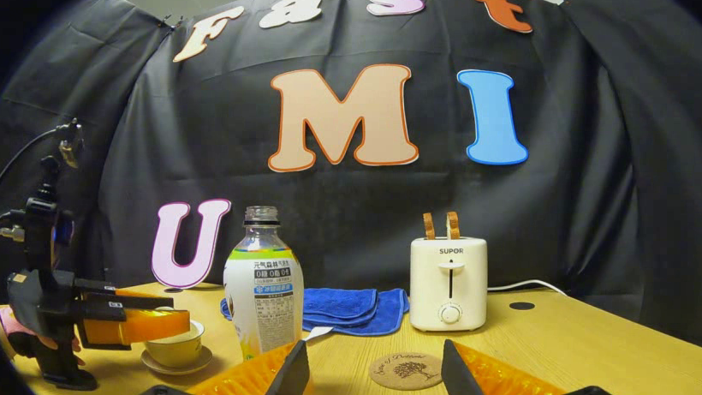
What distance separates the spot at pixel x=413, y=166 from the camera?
Close to 678mm.
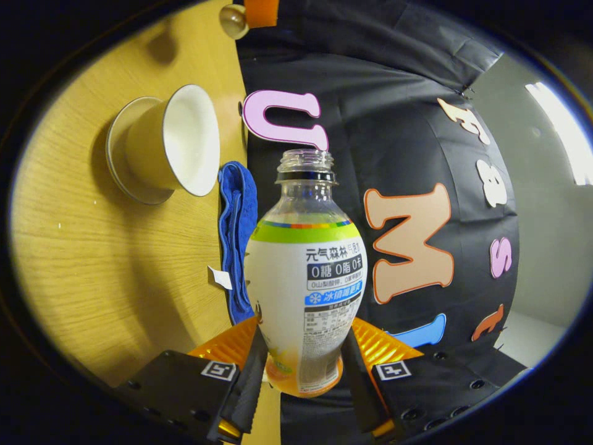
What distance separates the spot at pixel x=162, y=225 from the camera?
Close to 178mm.
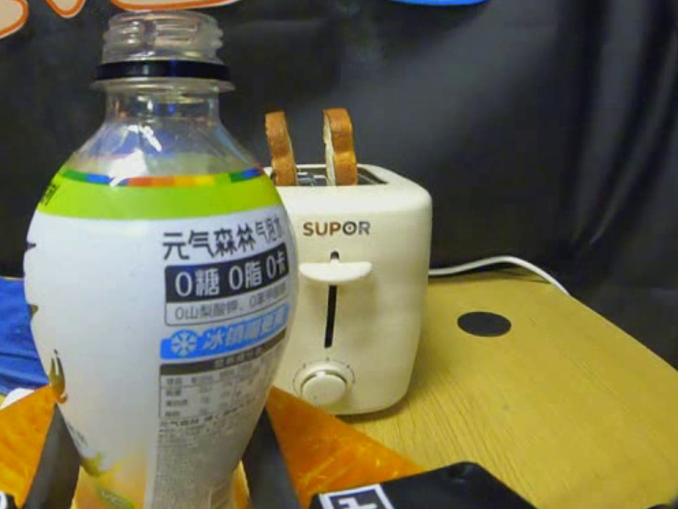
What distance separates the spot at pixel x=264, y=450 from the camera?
Close to 108mm.
